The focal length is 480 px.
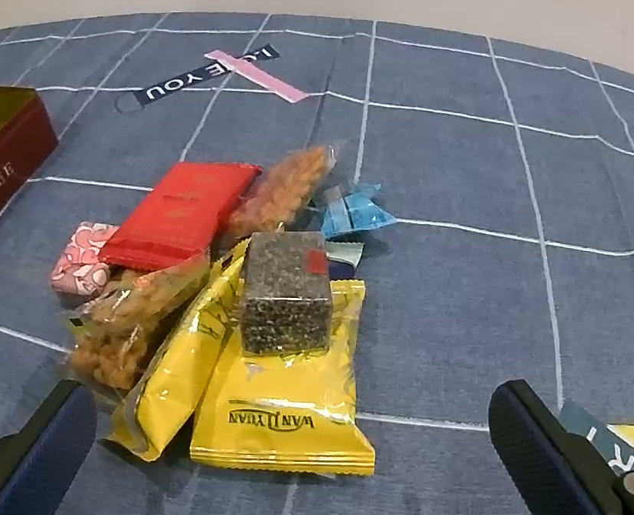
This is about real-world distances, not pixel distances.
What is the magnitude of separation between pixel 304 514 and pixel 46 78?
0.468 m

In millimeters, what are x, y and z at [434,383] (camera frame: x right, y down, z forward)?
(58, 62, 222)

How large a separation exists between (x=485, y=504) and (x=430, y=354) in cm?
8.1

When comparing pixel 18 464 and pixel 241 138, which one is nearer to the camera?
pixel 18 464

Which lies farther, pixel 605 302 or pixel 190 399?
pixel 605 302

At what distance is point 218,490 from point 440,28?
0.485m

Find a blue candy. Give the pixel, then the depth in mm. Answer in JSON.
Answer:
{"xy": [357, 213], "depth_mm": 258}

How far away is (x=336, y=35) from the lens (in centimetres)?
44.8

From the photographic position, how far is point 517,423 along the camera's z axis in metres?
0.089

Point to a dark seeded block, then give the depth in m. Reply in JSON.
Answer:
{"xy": [286, 299], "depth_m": 0.183}

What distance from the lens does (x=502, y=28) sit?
0.450 meters

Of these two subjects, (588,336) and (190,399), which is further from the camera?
(588,336)

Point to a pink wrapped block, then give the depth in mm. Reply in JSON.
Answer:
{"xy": [83, 267], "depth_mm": 235}

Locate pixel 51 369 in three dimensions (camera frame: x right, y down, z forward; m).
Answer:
(-0.140, 0.061, 0.220)

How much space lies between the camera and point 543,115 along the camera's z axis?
36.8 cm

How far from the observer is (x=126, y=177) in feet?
1.032

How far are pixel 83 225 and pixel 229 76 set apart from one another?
20.8 cm

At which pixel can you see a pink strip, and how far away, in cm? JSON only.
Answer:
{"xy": [256, 75], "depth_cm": 39.4}

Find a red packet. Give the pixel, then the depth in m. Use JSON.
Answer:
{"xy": [186, 209], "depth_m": 0.263}

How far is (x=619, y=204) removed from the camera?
303 millimetres

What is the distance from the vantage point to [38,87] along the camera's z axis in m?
0.403

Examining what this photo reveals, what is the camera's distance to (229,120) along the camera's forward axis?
13.89 inches
